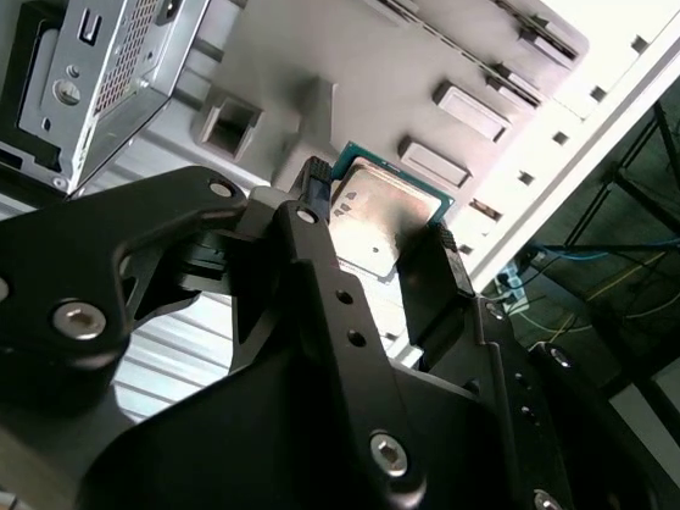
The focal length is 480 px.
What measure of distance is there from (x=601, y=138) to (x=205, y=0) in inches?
12.15

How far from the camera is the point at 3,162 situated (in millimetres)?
201

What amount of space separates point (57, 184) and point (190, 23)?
167 millimetres

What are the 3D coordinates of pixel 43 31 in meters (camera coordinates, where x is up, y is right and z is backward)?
(0.080, -0.106, -0.172)

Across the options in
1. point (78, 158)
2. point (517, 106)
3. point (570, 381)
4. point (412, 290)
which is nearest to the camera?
point (570, 381)

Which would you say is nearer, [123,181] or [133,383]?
[123,181]

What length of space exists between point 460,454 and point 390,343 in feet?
1.37

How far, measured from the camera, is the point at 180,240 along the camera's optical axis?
0.10m

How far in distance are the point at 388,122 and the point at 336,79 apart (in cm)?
4.9

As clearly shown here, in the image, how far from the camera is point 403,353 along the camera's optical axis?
1.632 feet

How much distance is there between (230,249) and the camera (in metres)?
0.11

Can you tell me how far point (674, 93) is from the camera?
119.7cm

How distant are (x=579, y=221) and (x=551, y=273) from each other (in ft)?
0.74

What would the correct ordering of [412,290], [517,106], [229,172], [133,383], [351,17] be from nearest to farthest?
[412,290], [351,17], [517,106], [229,172], [133,383]

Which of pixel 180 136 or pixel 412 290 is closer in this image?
pixel 412 290

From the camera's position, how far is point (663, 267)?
1.47 metres

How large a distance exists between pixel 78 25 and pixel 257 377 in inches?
6.22

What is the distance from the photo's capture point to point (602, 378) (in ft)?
5.60

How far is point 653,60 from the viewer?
0.34 metres

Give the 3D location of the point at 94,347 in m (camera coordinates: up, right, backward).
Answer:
(-0.012, -0.031, -0.062)

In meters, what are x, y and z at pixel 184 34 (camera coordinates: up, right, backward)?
(0.146, -0.103, -0.321)

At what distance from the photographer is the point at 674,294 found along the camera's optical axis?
152.3 cm

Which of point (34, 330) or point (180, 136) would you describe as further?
point (180, 136)
